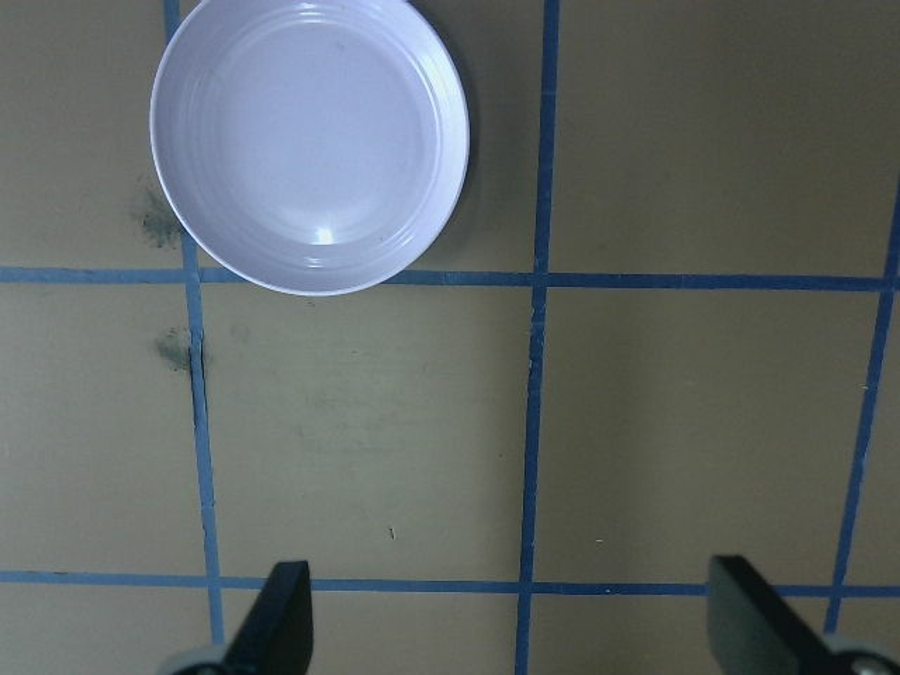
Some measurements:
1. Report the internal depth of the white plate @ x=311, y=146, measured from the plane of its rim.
23 mm
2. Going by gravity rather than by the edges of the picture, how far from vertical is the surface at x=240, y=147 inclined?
85 degrees
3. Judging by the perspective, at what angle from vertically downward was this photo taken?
13 degrees
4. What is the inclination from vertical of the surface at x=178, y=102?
55 degrees
